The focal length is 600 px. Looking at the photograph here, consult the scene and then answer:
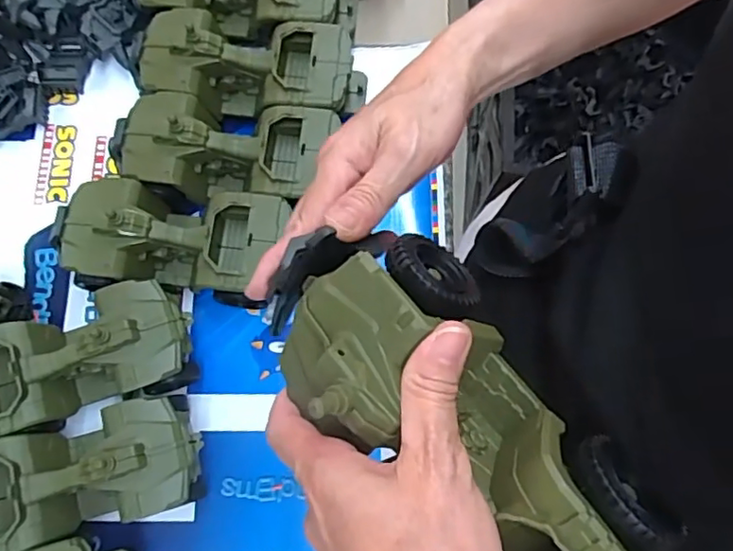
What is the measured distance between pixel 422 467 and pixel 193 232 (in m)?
0.312

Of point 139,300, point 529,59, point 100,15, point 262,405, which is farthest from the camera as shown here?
point 100,15

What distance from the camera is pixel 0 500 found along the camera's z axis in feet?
1.364

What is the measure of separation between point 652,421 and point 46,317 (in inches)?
18.28

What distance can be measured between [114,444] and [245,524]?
0.124 metres

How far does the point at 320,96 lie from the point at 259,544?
1.166 feet

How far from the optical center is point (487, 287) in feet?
1.178

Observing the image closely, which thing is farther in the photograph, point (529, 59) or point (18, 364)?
point (18, 364)

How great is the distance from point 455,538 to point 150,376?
0.300 metres

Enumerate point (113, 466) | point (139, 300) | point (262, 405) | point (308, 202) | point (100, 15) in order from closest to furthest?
1. point (308, 202)
2. point (113, 466)
3. point (139, 300)
4. point (262, 405)
5. point (100, 15)

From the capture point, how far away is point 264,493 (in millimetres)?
467

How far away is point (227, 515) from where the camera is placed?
0.461 m

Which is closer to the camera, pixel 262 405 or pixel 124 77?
pixel 262 405

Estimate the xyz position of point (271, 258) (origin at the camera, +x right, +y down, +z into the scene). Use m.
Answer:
(-0.045, -0.008, 0.286)

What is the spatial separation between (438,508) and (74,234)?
36.9cm

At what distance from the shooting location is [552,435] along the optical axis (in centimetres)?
21.9

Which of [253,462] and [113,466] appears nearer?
[113,466]

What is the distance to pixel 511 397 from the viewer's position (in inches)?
9.79

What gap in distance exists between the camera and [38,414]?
1.374 feet

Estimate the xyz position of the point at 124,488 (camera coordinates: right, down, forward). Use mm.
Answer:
(-164, 144, 400)

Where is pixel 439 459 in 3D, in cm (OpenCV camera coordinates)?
(2.5, 6.2, 20.3)

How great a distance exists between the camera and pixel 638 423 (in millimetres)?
220

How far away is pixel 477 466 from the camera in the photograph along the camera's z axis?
23.2cm
